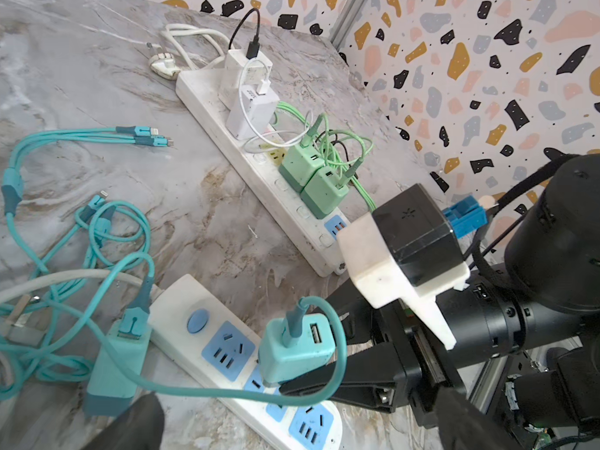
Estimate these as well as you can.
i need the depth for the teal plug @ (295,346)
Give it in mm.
~165 mm
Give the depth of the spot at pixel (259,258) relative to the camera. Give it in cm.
~32.8 cm
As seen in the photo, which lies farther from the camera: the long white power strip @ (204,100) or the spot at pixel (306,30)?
the spot at pixel (306,30)
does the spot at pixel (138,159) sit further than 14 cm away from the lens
yes
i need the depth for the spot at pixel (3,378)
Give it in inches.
~6.7 in
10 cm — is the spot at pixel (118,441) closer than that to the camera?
yes
